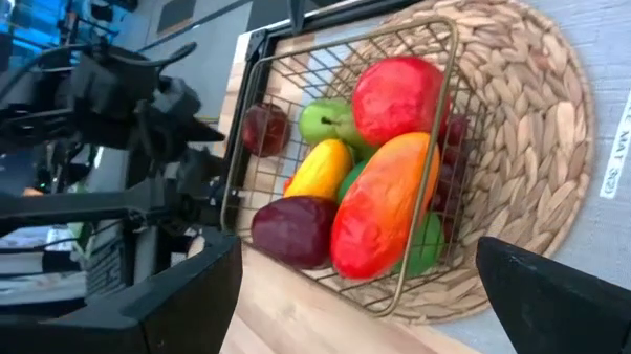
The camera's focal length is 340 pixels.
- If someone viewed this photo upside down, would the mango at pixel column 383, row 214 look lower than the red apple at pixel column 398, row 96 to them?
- no
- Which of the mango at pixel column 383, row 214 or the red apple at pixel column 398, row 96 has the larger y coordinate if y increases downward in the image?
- the mango
